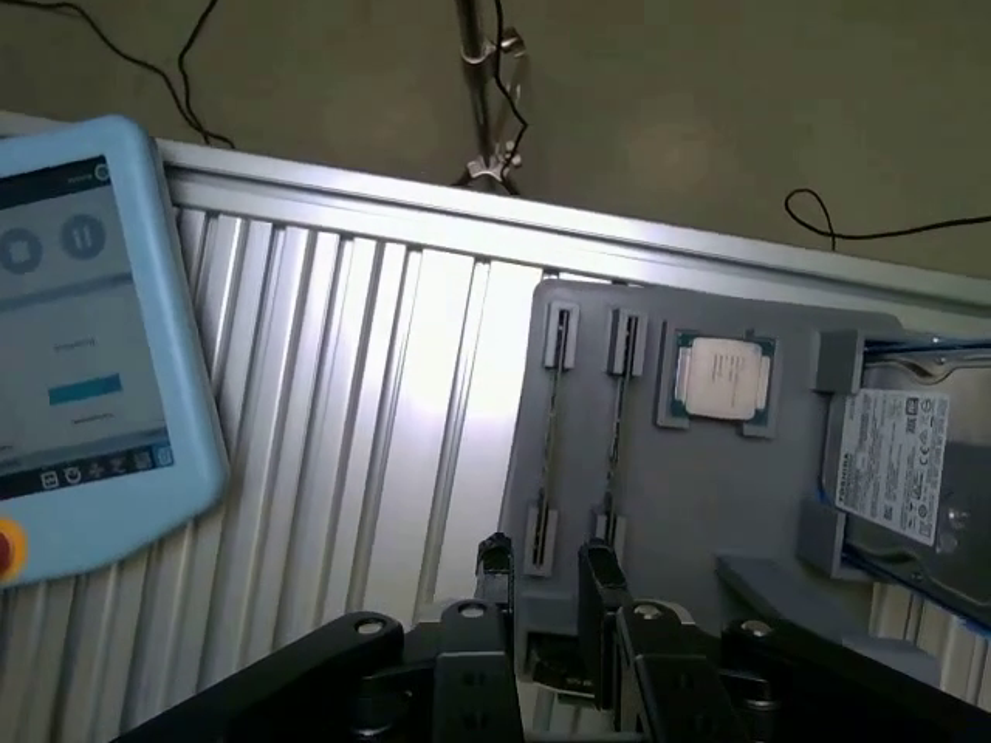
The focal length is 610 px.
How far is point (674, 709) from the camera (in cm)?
7.8
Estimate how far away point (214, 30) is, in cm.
117.8
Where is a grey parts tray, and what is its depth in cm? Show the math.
Location: (706, 488)
Opposite edges: (513, 455), (813, 491)
Apparent size = sqrt((813 - 513)**2 + (491 - 455)**2) = 302 px
Physical size ~ 16.7 cm
Distance = focal length * physical size / apparent size = 610 * 16.7 / 302 = 33.7 cm
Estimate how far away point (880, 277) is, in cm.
34.2
